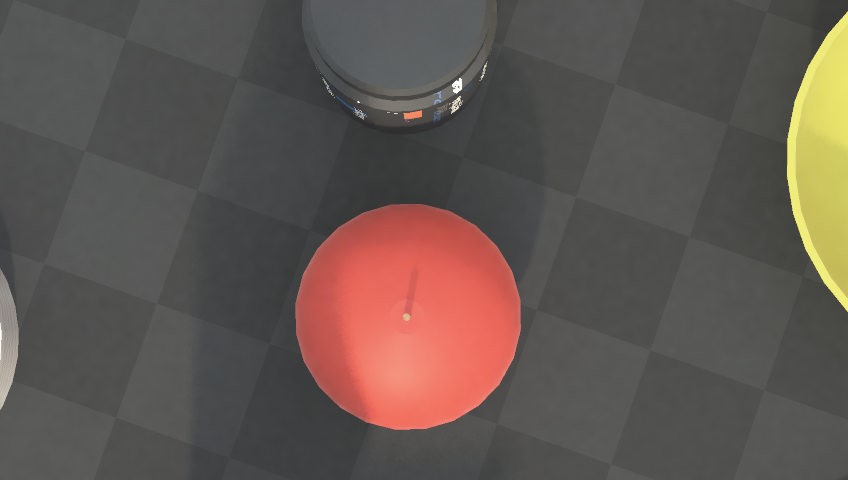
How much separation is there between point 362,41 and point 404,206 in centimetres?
7.1

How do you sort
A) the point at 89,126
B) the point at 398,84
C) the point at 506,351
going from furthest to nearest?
the point at 89,126 > the point at 506,351 > the point at 398,84

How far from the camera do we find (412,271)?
0.52 m

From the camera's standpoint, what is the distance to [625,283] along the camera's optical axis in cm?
59.2

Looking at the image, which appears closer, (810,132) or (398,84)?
(398,84)

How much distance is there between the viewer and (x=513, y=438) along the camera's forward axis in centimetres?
58.9

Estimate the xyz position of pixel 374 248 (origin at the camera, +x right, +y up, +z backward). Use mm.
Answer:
(-17, -3, -524)

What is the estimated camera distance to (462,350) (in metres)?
0.52

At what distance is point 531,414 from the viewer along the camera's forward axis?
58.9 cm

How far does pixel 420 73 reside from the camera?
50.0cm

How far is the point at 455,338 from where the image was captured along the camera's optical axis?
1.699 feet

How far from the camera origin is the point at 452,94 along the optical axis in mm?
519

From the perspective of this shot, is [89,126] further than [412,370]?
Yes

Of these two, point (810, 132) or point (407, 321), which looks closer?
point (407, 321)

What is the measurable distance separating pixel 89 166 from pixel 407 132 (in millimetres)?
126

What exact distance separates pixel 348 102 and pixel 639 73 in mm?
127

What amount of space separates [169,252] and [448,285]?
0.13 metres

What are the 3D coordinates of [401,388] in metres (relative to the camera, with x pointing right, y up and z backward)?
(-0.008, -0.051, -0.521)

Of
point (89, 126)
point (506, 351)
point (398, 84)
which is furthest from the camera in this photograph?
point (89, 126)

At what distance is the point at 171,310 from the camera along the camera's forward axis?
591mm

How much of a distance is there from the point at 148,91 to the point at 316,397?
0.14 metres

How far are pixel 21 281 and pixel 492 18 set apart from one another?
21.5 centimetres

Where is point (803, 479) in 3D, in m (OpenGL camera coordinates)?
(0.147, -0.093, -0.588)
